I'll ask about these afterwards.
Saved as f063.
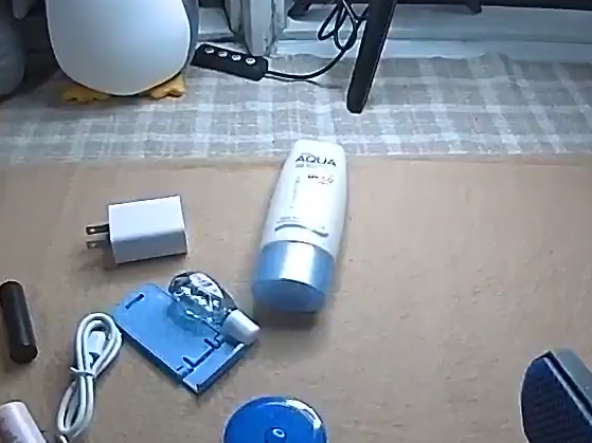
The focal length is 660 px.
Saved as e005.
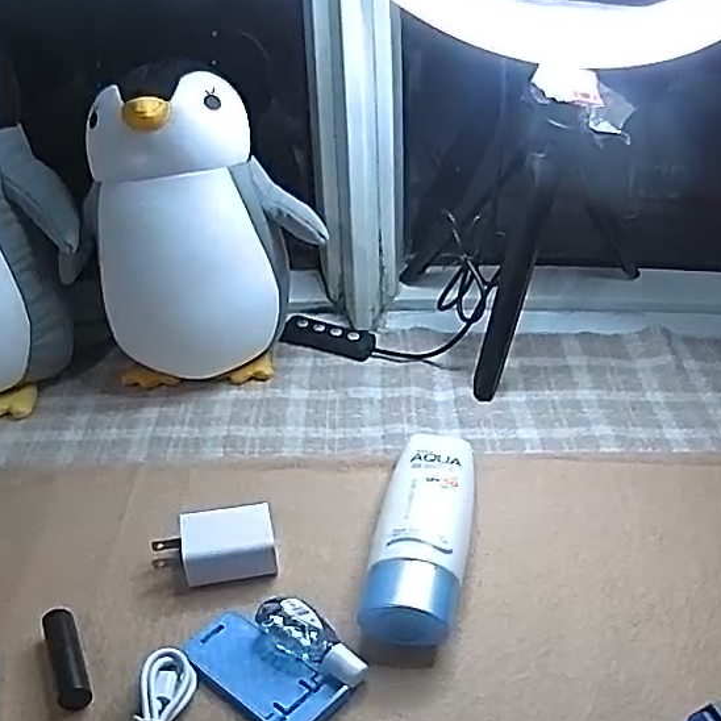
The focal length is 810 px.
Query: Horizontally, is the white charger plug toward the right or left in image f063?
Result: Left.
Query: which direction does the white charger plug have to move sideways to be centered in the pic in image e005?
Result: Right.
